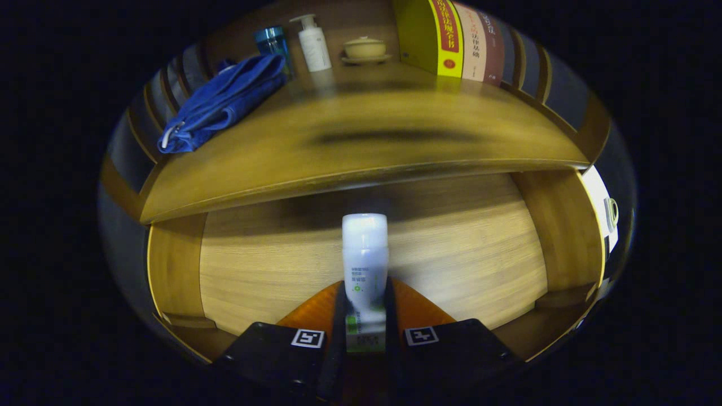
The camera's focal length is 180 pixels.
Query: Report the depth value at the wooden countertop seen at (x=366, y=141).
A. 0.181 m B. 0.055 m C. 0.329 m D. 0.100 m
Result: D
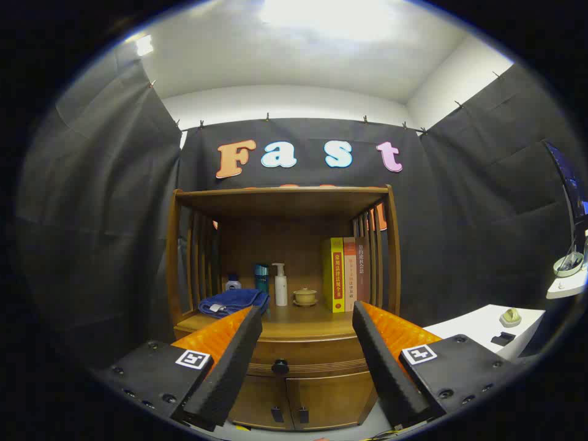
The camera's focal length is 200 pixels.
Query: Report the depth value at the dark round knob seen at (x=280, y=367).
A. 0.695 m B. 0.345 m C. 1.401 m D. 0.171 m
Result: B
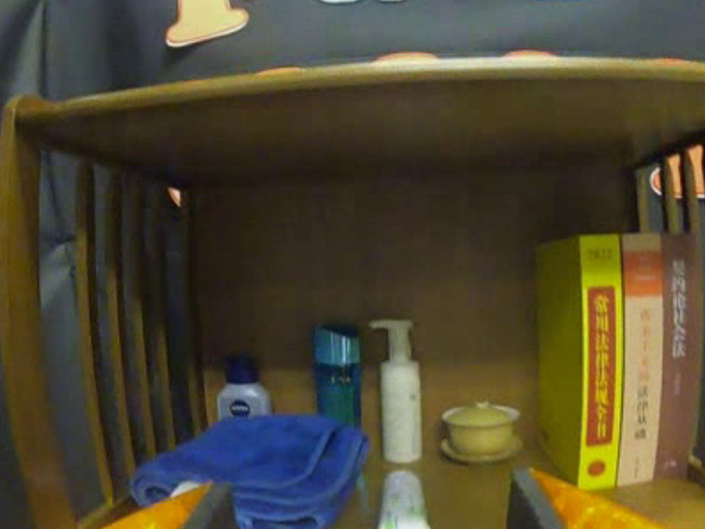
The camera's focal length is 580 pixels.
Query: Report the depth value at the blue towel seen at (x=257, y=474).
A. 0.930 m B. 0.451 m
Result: B
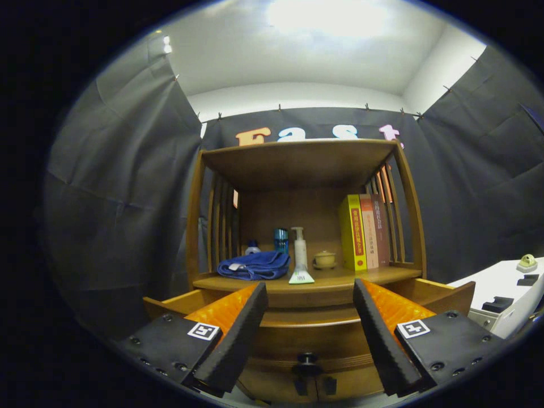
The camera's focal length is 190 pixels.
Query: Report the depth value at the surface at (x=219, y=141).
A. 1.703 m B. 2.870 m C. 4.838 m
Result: A
